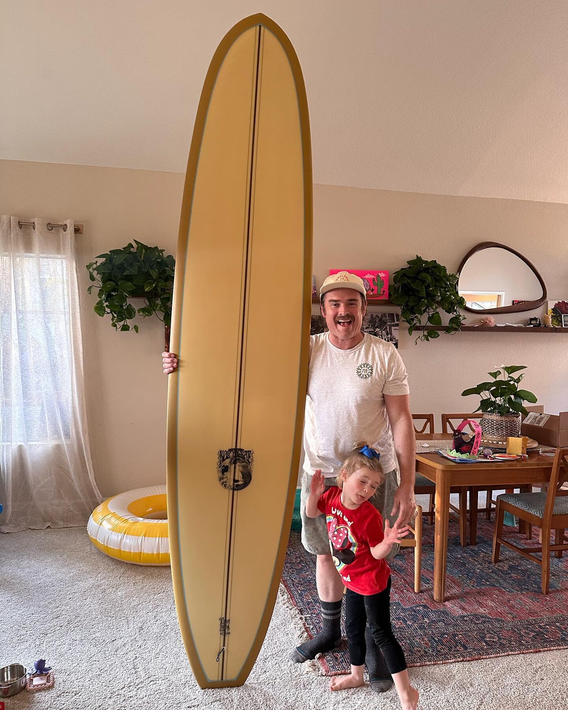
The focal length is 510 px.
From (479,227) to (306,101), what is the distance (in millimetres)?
2819

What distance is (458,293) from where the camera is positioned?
13.7 ft

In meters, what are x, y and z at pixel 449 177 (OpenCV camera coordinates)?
(1.29, -1.39, 4.01)

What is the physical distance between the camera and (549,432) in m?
2.90

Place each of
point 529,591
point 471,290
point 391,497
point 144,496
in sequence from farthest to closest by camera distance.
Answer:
point 471,290 > point 144,496 > point 529,591 > point 391,497

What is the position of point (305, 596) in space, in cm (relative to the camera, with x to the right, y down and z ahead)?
(10, 113, 241)

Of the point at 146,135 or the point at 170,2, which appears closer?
the point at 170,2

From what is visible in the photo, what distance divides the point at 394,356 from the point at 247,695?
124cm

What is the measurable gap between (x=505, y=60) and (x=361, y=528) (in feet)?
9.91

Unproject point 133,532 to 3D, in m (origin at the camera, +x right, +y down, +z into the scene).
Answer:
(-0.80, 0.94, 2.73)

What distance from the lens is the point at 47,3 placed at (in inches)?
102

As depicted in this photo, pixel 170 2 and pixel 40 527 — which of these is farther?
pixel 40 527

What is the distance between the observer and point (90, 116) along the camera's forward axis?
3209 millimetres

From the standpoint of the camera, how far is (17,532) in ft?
10.9

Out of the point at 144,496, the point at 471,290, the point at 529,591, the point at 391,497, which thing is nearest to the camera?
the point at 391,497

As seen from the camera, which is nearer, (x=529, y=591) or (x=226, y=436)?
(x=226, y=436)

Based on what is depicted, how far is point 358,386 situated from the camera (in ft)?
5.63

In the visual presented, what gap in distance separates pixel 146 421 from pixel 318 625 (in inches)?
79.6

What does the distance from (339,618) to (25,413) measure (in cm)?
246

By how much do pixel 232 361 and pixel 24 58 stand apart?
232cm

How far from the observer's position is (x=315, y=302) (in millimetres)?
3877

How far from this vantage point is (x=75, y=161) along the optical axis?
349cm

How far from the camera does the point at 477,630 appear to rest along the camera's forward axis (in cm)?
213
